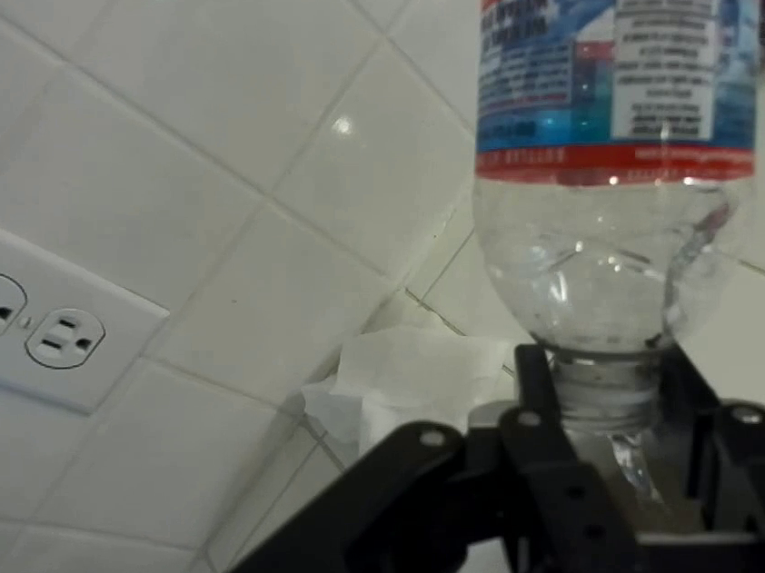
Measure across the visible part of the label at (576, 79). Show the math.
Actual size ≈ 5.8 cm
Edge pixels: (480, 79), (755, 79)
Size in pixels = 755 - 480 = 275 px
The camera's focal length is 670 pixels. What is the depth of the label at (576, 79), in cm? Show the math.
Depth = focal length · actual size / size in pixels = 670 · 5.8 / 275 = 14.1 cm
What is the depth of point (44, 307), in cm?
31.1
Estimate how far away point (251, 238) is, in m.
0.362
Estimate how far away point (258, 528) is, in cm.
42.0
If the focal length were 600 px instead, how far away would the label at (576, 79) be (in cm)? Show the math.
Depth = focal length · actual size / size in pixels = 600 · 5.8 / 275 = 12.7 cm
